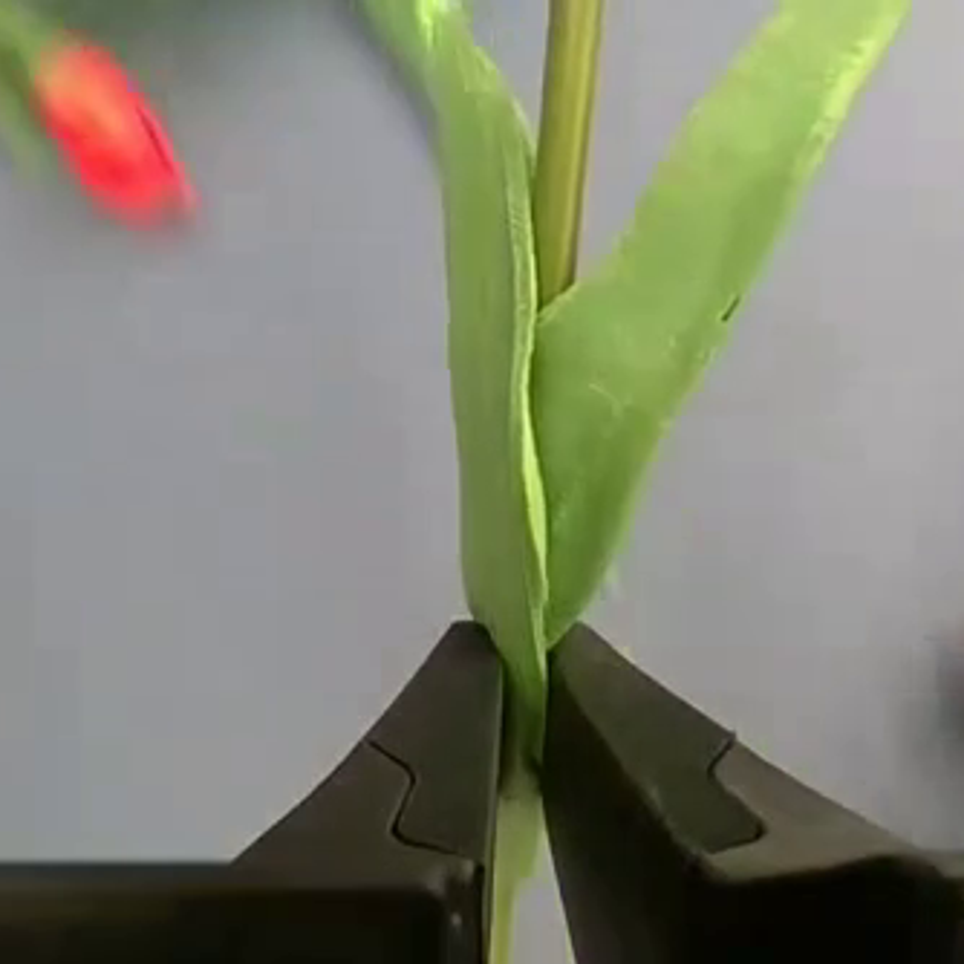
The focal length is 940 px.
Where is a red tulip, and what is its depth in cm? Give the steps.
Pixel: (93, 111)
Endpoints: (67, 161), (147, 111)
Apparent size = √((147 − 67)² + (161 − 111)²) = 94 px
Actual size ≈ 3.6 cm
Depth = focal length × actual size / apparent size = 940 × 3.6 / 94 = 36.0 cm
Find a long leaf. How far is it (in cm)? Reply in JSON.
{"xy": [633, 330], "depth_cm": 9.6}
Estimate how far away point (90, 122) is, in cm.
35.5
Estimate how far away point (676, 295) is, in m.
0.096
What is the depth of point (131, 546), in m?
0.305
